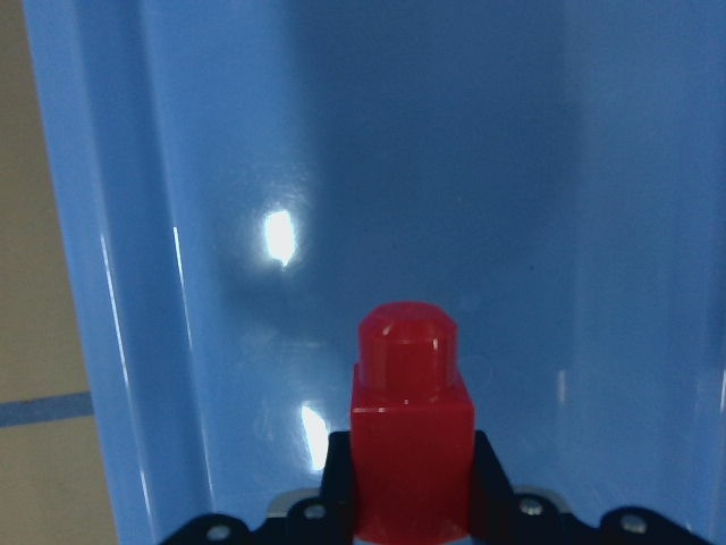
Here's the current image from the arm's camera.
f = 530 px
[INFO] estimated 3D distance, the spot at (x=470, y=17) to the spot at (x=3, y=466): 24 centimeters
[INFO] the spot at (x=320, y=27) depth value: 18 centimeters
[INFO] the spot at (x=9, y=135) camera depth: 18 centimeters
